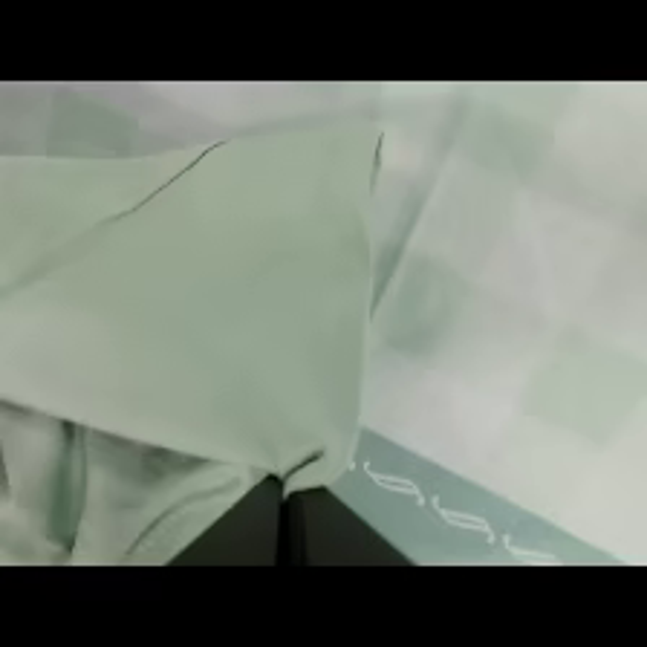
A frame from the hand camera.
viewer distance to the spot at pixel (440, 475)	30.7 cm
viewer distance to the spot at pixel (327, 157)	27.1 cm
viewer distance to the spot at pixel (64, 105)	30.6 cm
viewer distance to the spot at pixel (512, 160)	25.5 cm
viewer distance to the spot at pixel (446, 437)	30.0 cm
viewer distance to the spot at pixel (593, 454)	28.2 cm
